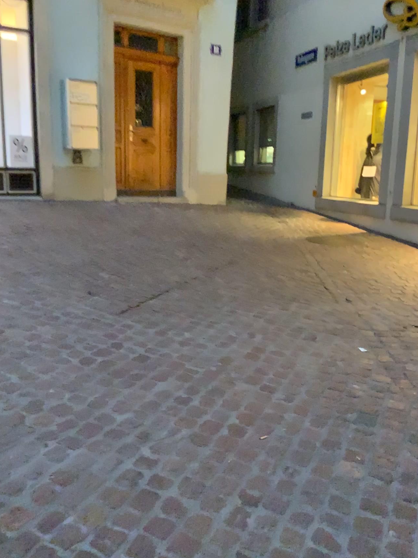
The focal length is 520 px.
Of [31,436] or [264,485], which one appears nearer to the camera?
[264,485]

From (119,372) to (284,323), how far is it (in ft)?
4.37

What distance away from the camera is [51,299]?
3.57 meters

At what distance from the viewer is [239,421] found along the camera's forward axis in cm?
234

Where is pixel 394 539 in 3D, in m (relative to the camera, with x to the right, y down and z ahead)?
(0.61, 0.85, 1.73)

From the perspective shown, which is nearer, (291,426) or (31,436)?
(31,436)

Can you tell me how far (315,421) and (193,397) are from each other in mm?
583

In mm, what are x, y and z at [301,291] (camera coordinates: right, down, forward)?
(766, 106, 4307)

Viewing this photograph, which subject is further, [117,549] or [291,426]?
[291,426]

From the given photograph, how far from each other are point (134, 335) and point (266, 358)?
31.5 inches

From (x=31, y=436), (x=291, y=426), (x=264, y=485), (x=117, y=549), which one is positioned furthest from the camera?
(x=291, y=426)

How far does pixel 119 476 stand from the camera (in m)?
1.90

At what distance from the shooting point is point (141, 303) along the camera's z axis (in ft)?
12.1

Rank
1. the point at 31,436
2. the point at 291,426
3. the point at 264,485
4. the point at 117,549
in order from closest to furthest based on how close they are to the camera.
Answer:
the point at 117,549
the point at 264,485
the point at 31,436
the point at 291,426

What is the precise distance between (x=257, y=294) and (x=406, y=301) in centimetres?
122

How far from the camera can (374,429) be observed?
235 cm

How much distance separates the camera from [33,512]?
5.57 ft

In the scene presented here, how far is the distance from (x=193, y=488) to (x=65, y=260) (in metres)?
3.00

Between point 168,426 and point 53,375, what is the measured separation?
2.28 feet

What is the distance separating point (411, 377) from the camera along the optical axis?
290 centimetres

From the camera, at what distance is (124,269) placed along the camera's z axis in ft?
14.5

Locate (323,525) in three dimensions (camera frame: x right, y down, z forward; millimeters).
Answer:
(382, 821, 1761)

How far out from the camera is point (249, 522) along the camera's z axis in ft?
5.75
